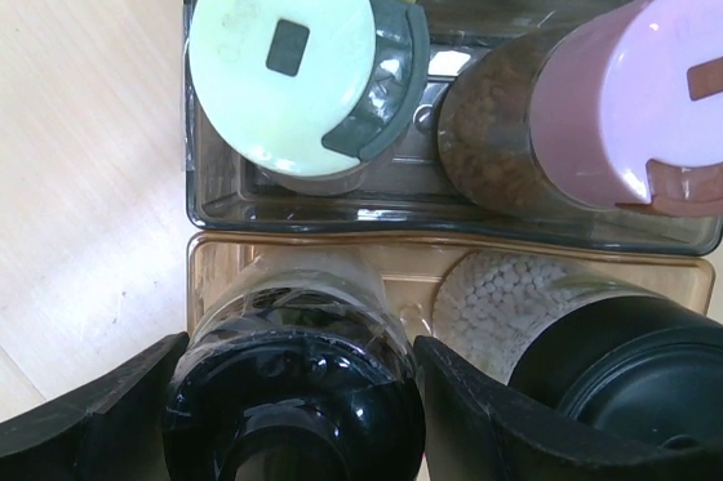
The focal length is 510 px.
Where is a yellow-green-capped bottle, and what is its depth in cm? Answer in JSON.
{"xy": [295, 63], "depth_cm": 9.7}
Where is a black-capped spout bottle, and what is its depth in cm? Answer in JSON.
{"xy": [289, 361], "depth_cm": 10.8}
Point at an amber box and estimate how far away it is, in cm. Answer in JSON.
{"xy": [217, 261], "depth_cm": 15.5}
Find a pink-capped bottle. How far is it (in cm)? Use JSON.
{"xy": [668, 102], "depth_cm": 9.7}
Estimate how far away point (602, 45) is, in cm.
9.9
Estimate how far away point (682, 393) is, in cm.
10.7
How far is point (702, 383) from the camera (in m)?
0.106
